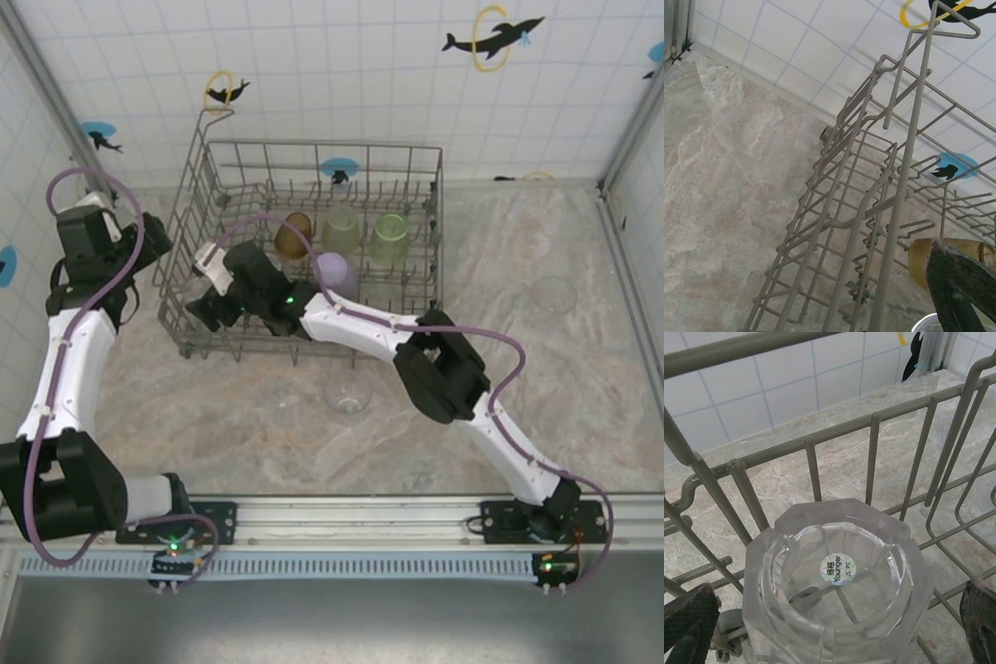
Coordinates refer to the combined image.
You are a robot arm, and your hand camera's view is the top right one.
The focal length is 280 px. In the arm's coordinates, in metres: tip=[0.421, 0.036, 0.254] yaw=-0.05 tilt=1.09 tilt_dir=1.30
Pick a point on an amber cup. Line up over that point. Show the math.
Amber cup: at (919, 263)
Where the gripper would land: (704, 311)
Offset right in the picture ~ 0.236 m
Offset up in the picture ~ 0.053 m
Picture right, in the arm's axes = (cos(yaw), sin(yaw)) = (cos(-0.05), sin(-0.05)) = (0.999, -0.050)
Picture up, in the arm's axes = (-sin(yaw), cos(yaw)) = (0.050, 0.999)
Move = offset right * picture right + offset up * picture up = 0.236 * (0.999, -0.050) + 0.053 * (0.050, 0.999) = (0.238, 0.041) m
Target = tip + move = (0.421, 0.036) + (0.238, 0.041) = (0.659, 0.077) m
Length of the move = sqrt(0.238**2 + 0.041**2) = 0.242 m
Lined up already (within 0.02 m)? 0.242 >= 0.02, so no
